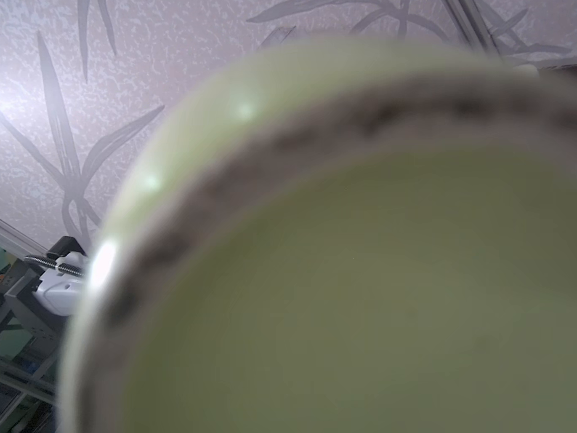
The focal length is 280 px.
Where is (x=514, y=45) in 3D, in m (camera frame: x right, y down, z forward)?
(0.461, -0.329, 0.613)

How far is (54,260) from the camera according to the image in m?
0.337

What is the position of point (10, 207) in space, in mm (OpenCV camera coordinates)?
(-634, -21, 611)

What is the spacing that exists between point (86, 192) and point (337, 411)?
0.734 metres

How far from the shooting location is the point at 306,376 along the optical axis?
0.070 m

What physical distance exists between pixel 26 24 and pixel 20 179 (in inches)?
11.57

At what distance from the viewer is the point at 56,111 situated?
1.855 ft

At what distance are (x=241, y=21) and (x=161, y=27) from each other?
15.7cm

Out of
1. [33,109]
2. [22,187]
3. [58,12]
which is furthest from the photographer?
[22,187]

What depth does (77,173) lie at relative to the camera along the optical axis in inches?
24.13

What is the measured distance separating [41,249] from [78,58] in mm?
425

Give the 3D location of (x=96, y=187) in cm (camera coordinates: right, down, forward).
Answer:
(-44.4, -6.2, 63.1)

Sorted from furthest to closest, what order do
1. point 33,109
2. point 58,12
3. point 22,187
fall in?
point 22,187, point 33,109, point 58,12

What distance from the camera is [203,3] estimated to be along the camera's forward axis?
0.550 m

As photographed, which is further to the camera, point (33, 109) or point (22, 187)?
point (22, 187)

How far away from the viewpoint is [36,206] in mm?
621

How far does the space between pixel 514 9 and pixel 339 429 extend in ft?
2.498

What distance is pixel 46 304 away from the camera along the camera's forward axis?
30.4cm

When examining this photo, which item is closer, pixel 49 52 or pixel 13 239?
pixel 49 52

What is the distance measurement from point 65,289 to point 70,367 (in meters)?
0.282

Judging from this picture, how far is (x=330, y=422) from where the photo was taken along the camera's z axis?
69 millimetres

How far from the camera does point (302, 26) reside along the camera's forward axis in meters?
0.597

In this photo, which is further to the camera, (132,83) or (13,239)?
(13,239)
